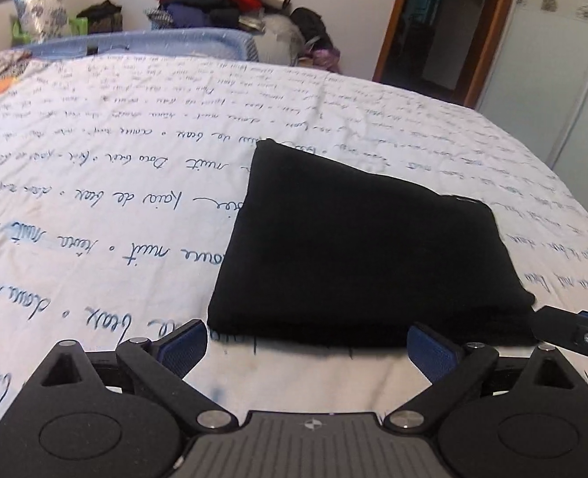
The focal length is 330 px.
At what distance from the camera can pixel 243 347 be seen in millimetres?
187

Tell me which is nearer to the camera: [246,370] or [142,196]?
[246,370]

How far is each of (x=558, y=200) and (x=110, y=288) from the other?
661mm

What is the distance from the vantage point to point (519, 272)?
28.6 cm

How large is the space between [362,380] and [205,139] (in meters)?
0.32

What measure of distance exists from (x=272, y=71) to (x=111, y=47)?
86.1 cm

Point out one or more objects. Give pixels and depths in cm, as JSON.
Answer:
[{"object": "bed", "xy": [96, 198], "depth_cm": 27.2}]

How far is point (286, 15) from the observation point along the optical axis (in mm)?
2046

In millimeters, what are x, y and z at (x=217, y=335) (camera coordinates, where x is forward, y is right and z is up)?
(191, -48, -58)

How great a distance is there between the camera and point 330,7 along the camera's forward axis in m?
2.07

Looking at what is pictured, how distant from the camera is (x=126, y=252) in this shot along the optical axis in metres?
0.23

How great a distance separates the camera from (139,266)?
22.2 cm

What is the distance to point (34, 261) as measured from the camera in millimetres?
202

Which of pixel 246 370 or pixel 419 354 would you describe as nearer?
pixel 419 354

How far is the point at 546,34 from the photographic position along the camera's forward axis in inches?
32.45

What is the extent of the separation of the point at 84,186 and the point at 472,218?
0.40 meters

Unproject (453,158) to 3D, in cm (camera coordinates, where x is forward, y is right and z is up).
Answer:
(47.2, 25.4, 13.1)

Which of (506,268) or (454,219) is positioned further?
(454,219)
